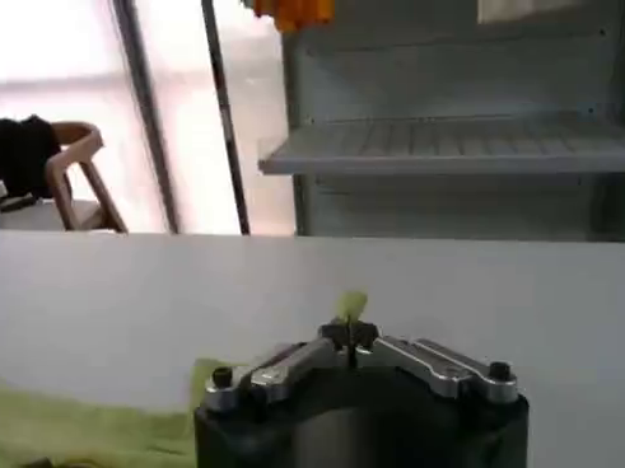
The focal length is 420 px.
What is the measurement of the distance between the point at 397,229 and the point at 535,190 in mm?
430

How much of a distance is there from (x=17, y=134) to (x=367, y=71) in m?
1.34

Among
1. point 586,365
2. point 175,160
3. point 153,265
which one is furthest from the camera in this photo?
point 175,160

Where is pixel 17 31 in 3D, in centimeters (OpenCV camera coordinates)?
(-120.2, -82.7, 179.5)

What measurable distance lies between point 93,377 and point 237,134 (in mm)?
1456

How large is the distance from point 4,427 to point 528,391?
1.051 feet

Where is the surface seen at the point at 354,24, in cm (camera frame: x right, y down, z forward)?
(12.1, -59.3, 119.7)

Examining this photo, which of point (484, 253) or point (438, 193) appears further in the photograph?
point (438, 193)

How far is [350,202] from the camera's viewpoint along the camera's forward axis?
1.39 meters

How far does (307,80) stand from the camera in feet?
4.26

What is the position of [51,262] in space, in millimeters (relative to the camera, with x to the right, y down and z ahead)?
(-286, 32, 478)

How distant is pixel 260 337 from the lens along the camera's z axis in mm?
317

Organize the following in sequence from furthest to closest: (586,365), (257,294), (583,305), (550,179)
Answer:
1. (550,179)
2. (257,294)
3. (583,305)
4. (586,365)

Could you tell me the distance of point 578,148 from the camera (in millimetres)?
901

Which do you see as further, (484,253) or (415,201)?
(415,201)

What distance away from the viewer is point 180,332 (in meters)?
0.33

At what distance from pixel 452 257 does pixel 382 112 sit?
971 millimetres

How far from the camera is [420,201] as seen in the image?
1.32 m

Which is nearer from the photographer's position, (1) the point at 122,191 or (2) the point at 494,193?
(2) the point at 494,193

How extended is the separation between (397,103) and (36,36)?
1529 mm

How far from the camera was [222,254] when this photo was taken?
0.45 metres

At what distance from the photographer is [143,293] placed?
39.6 cm

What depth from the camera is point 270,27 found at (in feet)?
4.78
